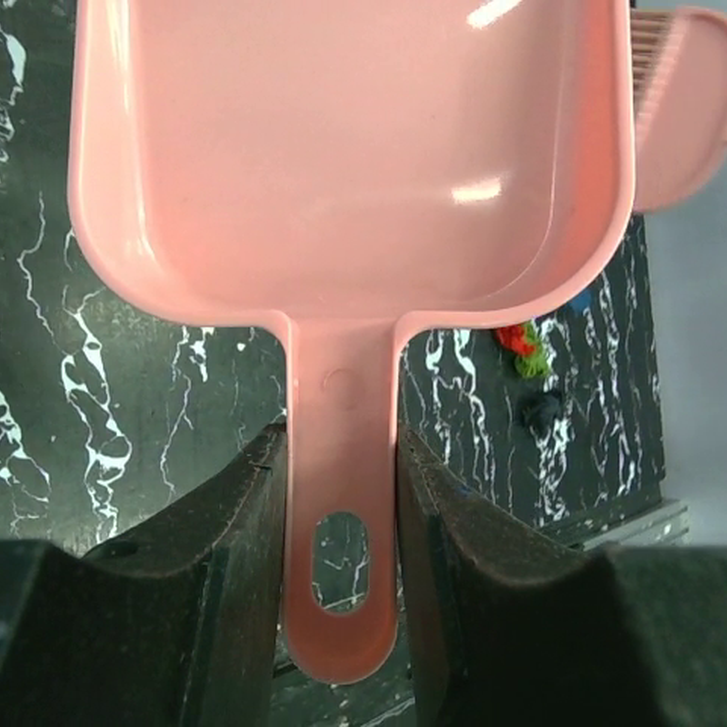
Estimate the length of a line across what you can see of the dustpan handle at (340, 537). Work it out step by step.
Real span ≈ 8.0 cm
Opposite edges: (339, 682), (343, 321)
Span in pixels = √((343 − 339)² + (682 − 321)²) = 361 px
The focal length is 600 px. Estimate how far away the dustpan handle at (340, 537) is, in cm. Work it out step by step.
Depth = focal length × real span / span in pixels = 600 × 8.0 / 361 = 13.3 cm
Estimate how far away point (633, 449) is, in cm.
74.6
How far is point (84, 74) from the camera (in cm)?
14.9
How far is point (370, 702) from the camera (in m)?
0.463
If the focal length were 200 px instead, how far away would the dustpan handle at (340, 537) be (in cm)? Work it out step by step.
Depth = focal length × real span / span in pixels = 200 × 8.0 / 361 = 4.4 cm
